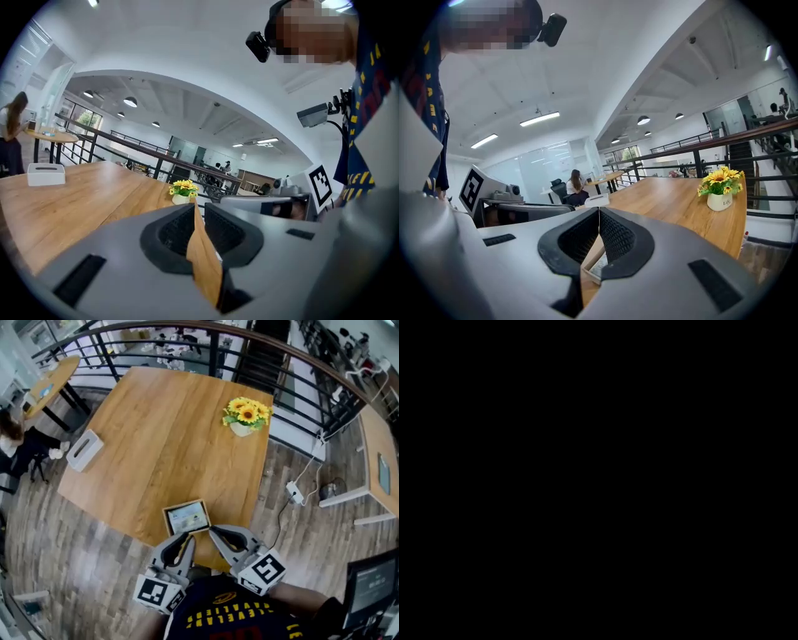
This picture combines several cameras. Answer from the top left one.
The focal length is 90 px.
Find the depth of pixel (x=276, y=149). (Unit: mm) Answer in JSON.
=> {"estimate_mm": 3797}
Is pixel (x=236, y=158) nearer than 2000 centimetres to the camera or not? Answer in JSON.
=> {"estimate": true}
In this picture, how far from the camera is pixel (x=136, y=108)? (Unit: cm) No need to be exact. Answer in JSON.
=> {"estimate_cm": 495}
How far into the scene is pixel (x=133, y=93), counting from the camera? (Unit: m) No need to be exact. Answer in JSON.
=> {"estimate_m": 3.55}
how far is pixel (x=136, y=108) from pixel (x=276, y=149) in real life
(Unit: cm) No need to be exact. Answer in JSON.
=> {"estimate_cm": 836}
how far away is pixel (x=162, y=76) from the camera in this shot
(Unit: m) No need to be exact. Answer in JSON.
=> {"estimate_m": 1.14}
